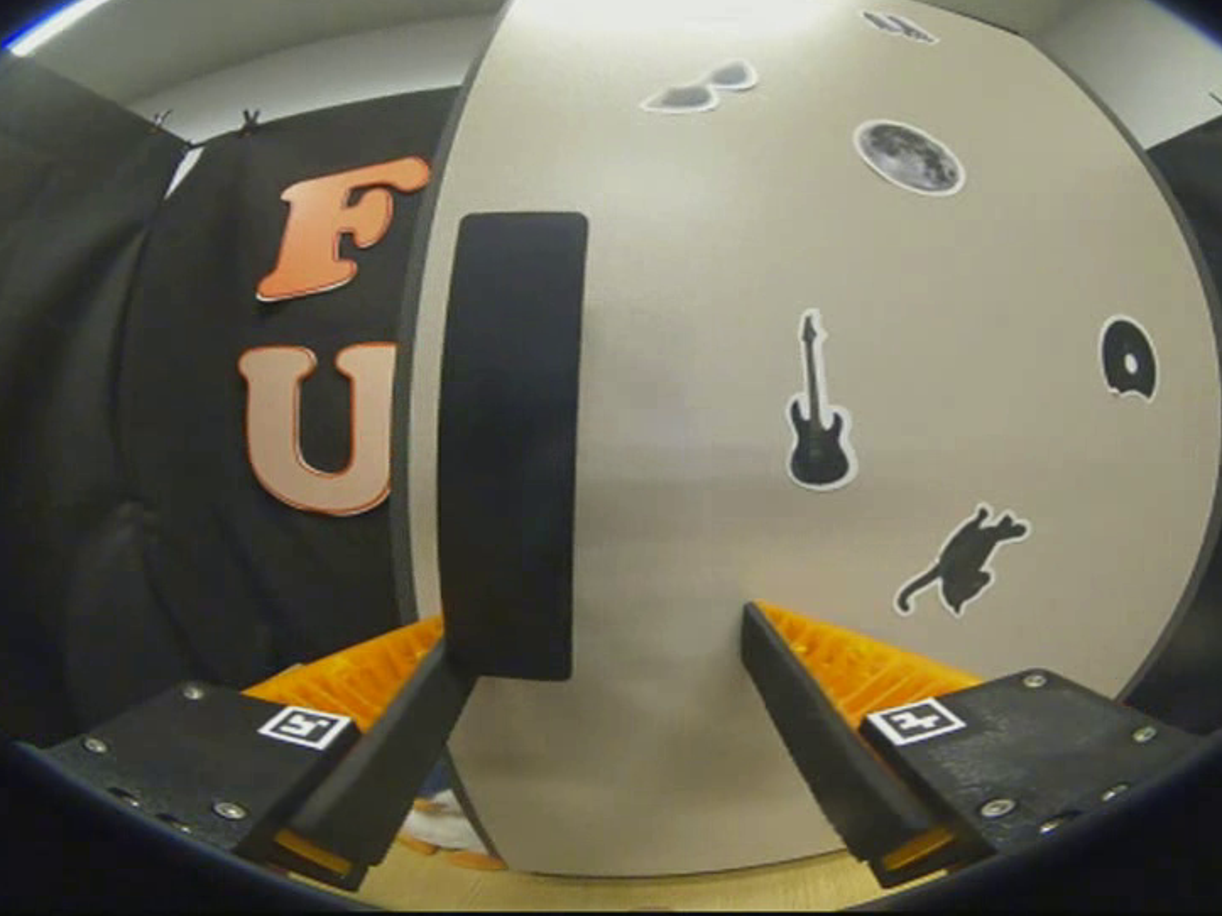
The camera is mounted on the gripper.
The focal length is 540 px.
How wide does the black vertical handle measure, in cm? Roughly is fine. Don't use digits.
Three centimetres.
